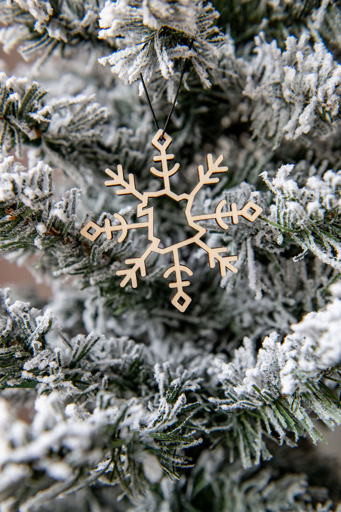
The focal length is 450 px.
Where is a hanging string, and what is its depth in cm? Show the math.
Position in the image: (175, 96)
Opposite edges: (160, 139), (193, 37)
Span in pixels = √((193 - 160)² + (139 - 37)²) = 107 px
Real span ≈ 5.3 cm
Distance from the camera = focal length · real span / span in pixels = 450 · 5.3 / 107 = 22.3 cm
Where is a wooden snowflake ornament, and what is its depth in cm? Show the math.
Position in the image: (149, 224)
Opposite edges: (105, 183), (237, 258)
Span in pixels = √((237 - 105)² + (258 - 183)²) = 152 px
Real span ≈ 7.4 cm
Distance from the camera = focal length · real span / span in pixels = 450 · 7.4 / 152 = 21.9 cm
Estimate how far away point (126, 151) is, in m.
0.26
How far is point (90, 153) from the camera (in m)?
0.26
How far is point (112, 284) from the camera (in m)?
0.24
